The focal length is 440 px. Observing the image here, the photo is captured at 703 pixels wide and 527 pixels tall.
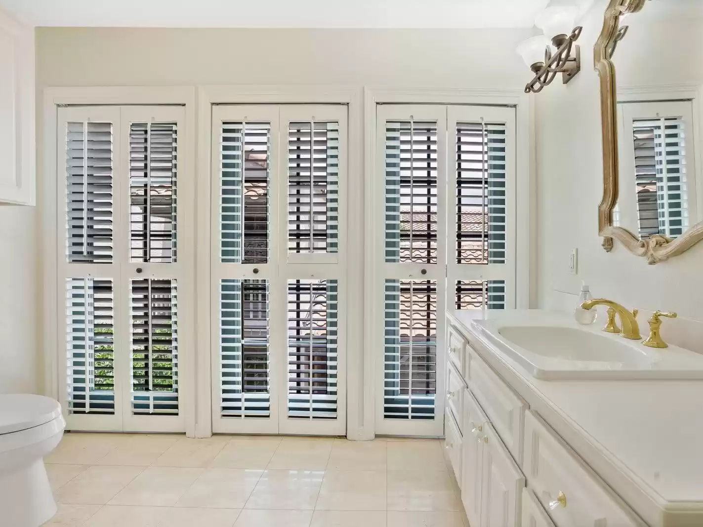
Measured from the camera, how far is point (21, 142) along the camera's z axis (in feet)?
6.79

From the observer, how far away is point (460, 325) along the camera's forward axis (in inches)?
68.6

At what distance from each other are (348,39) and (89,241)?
1856 mm

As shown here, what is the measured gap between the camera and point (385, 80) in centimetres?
245

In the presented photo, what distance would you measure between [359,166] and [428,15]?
0.85m

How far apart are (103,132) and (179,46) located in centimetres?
65

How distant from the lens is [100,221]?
2520 mm

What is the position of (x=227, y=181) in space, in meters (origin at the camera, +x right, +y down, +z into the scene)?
(-0.71, -0.47, 2.50)

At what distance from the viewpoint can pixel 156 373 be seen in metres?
2.54

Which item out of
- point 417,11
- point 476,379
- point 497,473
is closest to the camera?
point 497,473

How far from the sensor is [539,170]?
240 cm

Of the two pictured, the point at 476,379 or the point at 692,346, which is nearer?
the point at 692,346

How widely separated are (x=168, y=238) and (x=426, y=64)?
1.75 metres

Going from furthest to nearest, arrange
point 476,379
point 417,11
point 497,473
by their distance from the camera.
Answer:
point 417,11 → point 476,379 → point 497,473

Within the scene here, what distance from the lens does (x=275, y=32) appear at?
2.46 meters

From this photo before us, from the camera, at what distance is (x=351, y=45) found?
2455mm

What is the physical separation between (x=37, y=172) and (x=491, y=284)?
8.69 feet

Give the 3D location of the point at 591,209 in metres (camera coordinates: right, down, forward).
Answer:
(1.00, -0.23, 1.82)

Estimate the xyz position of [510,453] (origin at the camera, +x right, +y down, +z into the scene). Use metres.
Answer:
(0.40, 0.48, 1.12)

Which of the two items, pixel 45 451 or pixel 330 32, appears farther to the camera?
pixel 330 32

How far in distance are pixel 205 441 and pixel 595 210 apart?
2.29 metres

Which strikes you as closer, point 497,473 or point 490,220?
point 497,473

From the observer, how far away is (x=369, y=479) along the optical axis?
2.08 meters
